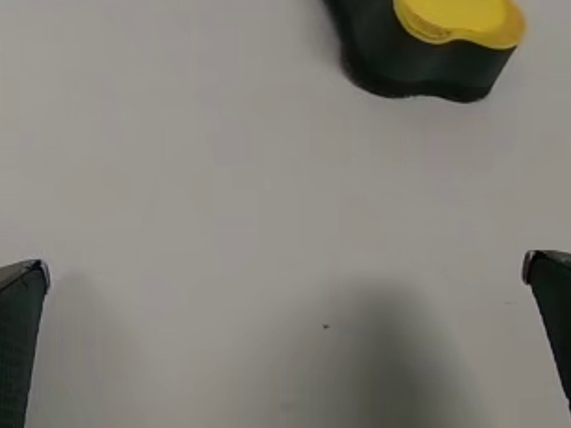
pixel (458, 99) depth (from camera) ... 17.0 centimeters
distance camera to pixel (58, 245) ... 11.1 centimeters
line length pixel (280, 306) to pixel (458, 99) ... 7.7 centimeters
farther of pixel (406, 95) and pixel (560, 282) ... pixel (406, 95)
